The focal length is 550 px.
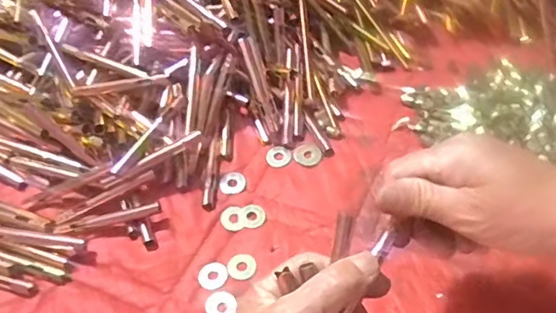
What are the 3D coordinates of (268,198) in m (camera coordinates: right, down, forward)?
(-0.008, 0.035, 0.459)

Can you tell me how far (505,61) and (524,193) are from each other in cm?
28.5

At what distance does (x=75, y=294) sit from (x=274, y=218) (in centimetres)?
16.3

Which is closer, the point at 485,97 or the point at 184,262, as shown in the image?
the point at 184,262

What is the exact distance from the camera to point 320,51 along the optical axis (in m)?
0.52

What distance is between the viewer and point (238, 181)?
468mm

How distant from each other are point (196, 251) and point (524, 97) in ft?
1.02

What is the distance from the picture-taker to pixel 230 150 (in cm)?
48.2

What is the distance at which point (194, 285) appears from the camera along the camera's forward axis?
1.365 feet

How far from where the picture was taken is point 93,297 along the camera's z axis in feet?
1.35

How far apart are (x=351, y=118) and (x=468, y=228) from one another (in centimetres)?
22.6

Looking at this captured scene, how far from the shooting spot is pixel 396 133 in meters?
0.49

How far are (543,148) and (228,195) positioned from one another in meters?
0.26

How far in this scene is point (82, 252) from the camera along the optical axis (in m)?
0.43

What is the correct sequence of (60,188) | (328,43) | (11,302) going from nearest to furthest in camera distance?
(11,302) → (60,188) → (328,43)

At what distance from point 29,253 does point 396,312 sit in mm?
282

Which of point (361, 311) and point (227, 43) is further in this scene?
point (227, 43)

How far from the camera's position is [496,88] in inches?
19.50

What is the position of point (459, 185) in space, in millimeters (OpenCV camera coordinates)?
(99, 16, 299)

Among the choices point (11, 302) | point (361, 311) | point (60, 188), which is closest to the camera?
point (361, 311)

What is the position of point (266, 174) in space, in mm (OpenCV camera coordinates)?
(-10, 16, 472)

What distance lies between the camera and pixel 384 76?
1.759 ft

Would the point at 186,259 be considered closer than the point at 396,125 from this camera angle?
Yes
